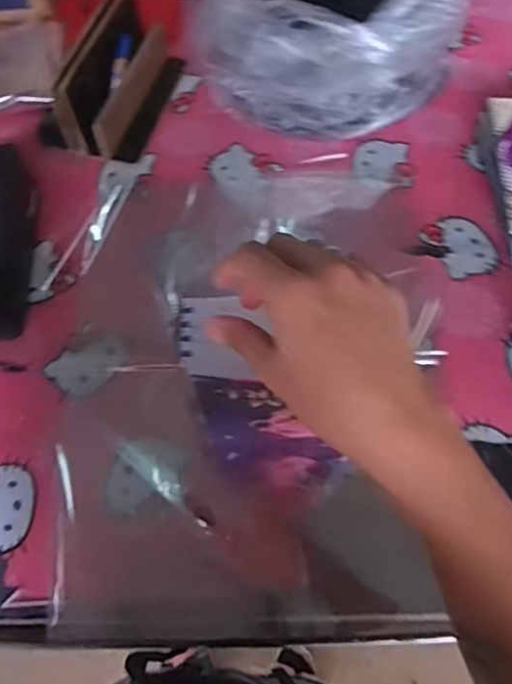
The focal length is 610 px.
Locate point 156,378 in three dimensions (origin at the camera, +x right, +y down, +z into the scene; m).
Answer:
(-0.103, 0.036, 0.633)

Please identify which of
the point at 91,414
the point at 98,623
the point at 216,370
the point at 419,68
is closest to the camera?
the point at 216,370

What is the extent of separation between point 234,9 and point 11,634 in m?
0.67

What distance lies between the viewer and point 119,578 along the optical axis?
574 mm

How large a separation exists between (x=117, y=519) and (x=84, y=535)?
3.2 centimetres

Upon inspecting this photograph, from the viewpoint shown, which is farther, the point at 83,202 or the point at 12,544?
the point at 83,202

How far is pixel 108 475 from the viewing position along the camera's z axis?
23.33 inches

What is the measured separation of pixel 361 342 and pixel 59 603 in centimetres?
40.5

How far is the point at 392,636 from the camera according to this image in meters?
0.57

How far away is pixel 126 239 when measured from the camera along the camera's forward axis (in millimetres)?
698

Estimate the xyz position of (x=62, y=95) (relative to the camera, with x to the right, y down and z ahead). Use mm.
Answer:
(-223, -283, 664)

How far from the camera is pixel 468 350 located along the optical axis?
2.129 feet

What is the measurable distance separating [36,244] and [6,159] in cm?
10.1

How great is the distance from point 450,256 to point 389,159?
0.16 m

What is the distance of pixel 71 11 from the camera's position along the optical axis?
88.6 centimetres

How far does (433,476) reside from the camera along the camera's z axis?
0.29 m

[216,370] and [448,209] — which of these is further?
[448,209]

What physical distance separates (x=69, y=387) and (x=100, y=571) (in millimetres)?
177

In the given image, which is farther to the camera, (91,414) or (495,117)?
(495,117)

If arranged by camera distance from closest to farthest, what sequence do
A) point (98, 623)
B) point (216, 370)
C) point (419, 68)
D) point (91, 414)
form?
point (216, 370), point (98, 623), point (91, 414), point (419, 68)

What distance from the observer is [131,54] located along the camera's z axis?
741mm

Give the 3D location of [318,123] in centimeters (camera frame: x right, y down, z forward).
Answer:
(7.8, -27.5, 74.5)

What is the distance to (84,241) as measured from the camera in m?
0.70
